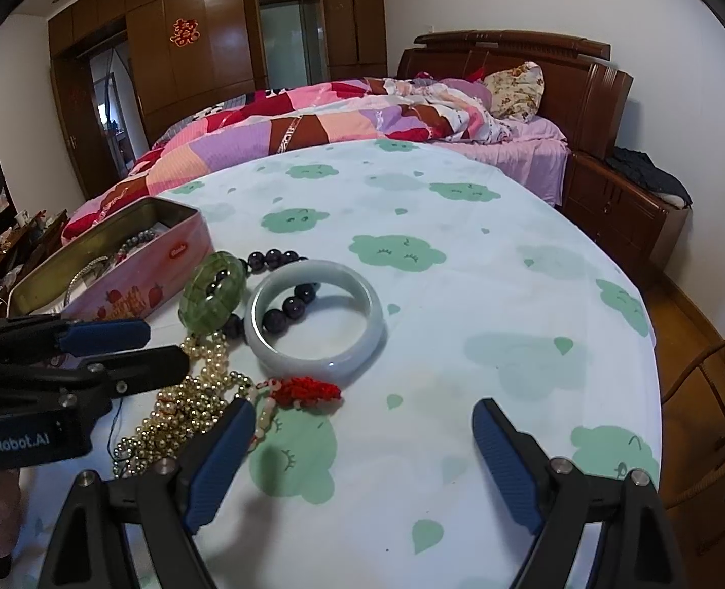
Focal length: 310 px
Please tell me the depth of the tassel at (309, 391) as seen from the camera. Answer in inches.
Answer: around 5.1 inches
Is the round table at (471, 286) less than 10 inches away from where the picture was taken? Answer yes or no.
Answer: yes
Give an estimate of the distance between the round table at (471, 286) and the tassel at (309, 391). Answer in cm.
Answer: around 11.6 centimetres
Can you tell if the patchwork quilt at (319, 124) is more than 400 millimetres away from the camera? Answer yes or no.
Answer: yes
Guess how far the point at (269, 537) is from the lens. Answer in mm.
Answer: around 86 millimetres
